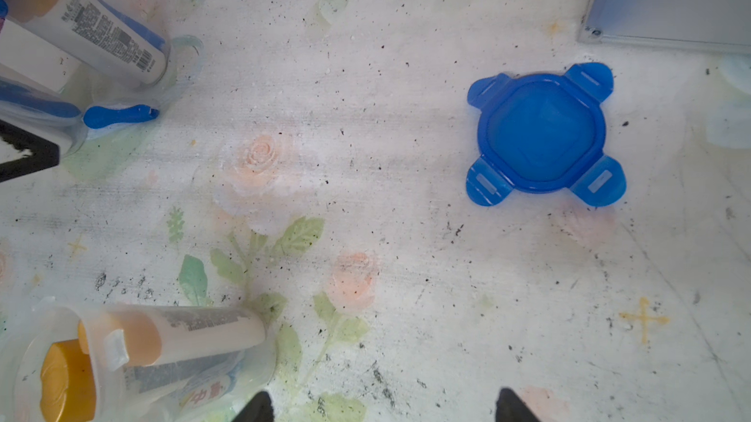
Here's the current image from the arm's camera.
Q: how much the gripper must go left-right, up-down and front-back for touching the lidded cup at 93,22? Answer in a sentence.
A: The lidded cup at 93,22 is 276 mm left, 107 mm up and 287 mm forward.
Q: how much the gripper must go left-right, up-down and front-back for touching the blue four-tabbed lid at 543,132? Answer in a sentence.
A: The blue four-tabbed lid at 543,132 is 117 mm right, 35 mm up and 177 mm forward.
Q: What lateral offset separates the small printed tube at 198,385 from the gripper's fingertips? Tell me briefly.
A: Just about 121 mm left.
Q: Distance from the jaw tips to the small printed tube at 198,385 along the approach axis? Tell me briefly.
A: Around 81 mm to go.
